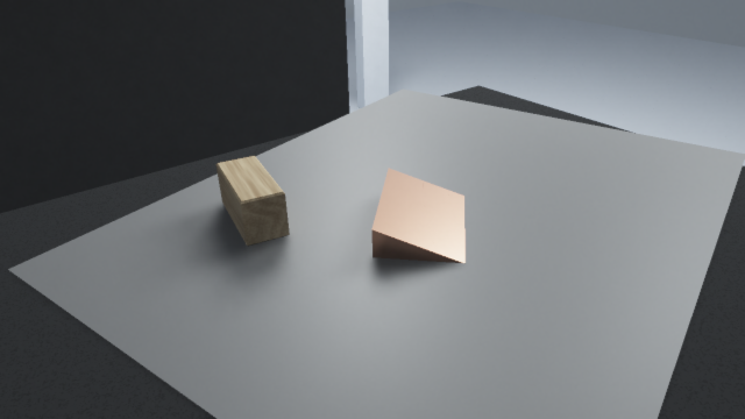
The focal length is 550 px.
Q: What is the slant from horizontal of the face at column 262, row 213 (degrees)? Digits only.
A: 90
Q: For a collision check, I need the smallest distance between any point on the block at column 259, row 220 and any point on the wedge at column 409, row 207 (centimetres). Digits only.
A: 5.9
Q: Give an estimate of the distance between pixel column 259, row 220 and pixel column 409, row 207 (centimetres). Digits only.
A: 10.1
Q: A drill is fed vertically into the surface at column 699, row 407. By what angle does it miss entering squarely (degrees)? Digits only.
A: 0
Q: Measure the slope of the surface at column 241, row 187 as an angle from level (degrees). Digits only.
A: 1
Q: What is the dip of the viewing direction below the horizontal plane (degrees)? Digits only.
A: 29
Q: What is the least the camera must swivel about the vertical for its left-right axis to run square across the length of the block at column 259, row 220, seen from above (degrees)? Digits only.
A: 26
